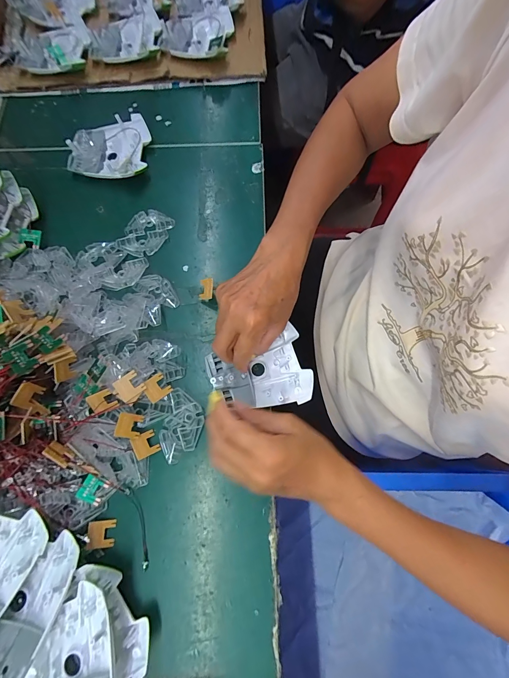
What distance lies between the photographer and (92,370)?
0.325m

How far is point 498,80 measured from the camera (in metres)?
0.202

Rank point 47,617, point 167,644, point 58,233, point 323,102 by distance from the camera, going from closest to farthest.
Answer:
point 47,617 → point 167,644 → point 58,233 → point 323,102

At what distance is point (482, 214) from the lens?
0.700ft

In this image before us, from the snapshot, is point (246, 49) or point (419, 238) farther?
point (246, 49)

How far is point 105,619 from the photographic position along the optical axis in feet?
0.867

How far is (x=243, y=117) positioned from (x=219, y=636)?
642mm

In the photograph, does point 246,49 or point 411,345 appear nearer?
point 411,345

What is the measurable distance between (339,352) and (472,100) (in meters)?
0.284

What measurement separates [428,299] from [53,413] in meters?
0.403

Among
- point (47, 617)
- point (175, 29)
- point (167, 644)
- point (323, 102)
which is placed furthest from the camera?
point (323, 102)

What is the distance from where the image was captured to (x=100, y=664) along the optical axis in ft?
0.844

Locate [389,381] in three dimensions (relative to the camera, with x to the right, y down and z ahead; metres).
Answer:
(0.172, 0.054, 0.387)

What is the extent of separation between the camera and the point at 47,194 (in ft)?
1.402

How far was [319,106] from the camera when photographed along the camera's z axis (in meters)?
0.648

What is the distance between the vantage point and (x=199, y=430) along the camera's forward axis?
1.118ft

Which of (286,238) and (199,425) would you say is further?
(199,425)

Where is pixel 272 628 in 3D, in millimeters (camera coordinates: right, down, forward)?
(17, 277, 292)

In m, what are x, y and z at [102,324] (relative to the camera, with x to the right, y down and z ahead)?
(-0.174, -0.017, 0.350)

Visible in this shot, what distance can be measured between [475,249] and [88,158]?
0.490m

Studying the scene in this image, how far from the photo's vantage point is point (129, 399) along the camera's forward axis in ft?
1.032

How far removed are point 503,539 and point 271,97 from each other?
102.3cm

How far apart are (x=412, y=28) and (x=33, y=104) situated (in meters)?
0.548
